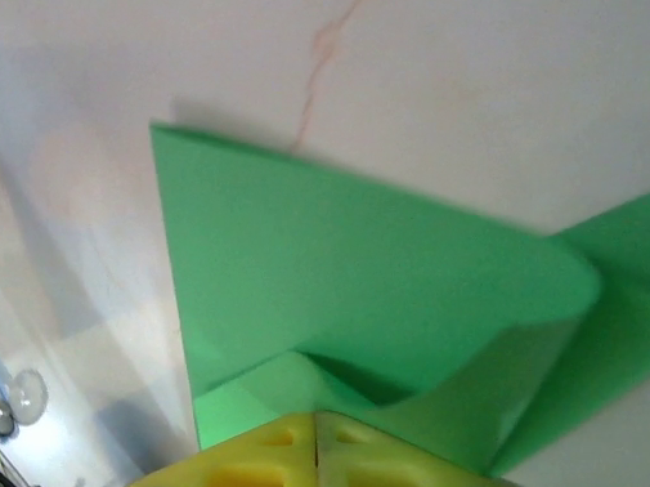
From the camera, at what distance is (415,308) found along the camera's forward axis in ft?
0.22

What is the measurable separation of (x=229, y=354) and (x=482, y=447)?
5.7 centimetres

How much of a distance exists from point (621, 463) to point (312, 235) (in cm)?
4.8

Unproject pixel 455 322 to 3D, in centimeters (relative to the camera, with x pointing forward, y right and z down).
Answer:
(6.4, 1.6, 1.0)

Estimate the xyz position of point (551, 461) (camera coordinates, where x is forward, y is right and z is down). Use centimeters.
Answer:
(6.1, 2.8, 2.7)

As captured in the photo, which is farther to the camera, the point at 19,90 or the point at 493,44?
the point at 19,90

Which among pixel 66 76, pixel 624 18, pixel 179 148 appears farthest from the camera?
pixel 66 76

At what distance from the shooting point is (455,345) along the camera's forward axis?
2.57 inches

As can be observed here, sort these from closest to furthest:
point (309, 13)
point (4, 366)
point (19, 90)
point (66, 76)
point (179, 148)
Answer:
point (309, 13) < point (179, 148) < point (66, 76) < point (19, 90) < point (4, 366)

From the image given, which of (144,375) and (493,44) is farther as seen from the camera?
(144,375)

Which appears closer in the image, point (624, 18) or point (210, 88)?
point (624, 18)

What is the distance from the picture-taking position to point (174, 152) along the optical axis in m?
0.10

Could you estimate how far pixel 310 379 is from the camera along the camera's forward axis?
8.9 centimetres

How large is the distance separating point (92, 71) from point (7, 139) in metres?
0.09

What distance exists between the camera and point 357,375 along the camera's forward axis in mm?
80

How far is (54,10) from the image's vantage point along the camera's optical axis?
11.6 cm

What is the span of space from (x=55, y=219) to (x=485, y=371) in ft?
0.50

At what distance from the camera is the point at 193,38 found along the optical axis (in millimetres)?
84

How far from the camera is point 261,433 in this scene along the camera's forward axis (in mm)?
80

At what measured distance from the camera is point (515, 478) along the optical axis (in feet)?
0.22

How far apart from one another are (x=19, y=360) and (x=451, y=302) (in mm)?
325

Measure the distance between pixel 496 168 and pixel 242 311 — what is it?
0.06 m

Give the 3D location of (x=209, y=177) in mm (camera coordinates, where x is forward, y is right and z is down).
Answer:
(89, -21, -12)
